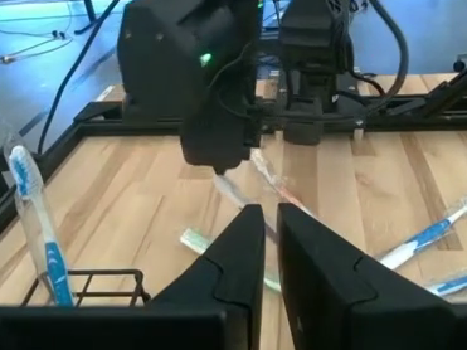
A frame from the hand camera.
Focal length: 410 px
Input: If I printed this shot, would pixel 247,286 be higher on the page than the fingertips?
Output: no
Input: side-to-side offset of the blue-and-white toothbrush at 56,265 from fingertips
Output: left 12.6 centimetres
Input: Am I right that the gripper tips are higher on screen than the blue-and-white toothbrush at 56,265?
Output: yes
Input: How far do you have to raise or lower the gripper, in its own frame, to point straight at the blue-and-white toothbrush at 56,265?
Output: down 10.7 centimetres
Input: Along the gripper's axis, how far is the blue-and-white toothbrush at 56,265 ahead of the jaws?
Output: about 12.2 centimetres
